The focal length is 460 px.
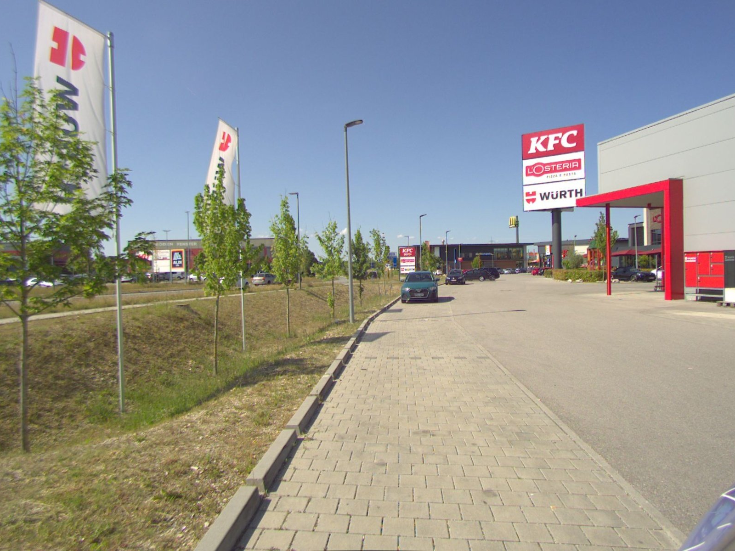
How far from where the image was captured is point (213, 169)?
16.0m

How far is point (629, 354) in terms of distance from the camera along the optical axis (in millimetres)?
7566

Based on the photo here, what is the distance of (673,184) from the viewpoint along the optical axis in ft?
54.3

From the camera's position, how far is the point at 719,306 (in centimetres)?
1393

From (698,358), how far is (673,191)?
12.0 metres

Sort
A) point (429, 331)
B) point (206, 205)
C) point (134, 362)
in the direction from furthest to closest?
1. point (206, 205)
2. point (134, 362)
3. point (429, 331)

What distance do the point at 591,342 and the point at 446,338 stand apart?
293 centimetres

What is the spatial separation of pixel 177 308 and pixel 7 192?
11.0 meters

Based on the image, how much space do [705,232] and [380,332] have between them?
1283 centimetres

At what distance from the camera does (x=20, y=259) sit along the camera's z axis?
21.4 feet

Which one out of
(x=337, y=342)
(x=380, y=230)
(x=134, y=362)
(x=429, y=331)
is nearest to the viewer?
(x=337, y=342)

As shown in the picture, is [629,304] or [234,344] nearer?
[629,304]

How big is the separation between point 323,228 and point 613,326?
18.8 m

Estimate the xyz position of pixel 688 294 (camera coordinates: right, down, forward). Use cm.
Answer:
(1181, 66, 1673)

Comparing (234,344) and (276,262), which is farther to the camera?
(276,262)

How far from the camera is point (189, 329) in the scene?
52.3 ft

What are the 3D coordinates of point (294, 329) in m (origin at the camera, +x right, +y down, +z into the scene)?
(-3.62, 2.59, 22.61)

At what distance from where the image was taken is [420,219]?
3793 centimetres

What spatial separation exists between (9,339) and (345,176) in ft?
30.2

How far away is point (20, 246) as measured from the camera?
21.6 ft

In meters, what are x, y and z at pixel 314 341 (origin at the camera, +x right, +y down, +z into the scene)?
(-1.24, 1.49, 10.65)

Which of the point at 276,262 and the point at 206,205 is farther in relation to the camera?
the point at 276,262

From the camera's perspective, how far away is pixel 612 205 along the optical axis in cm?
2063
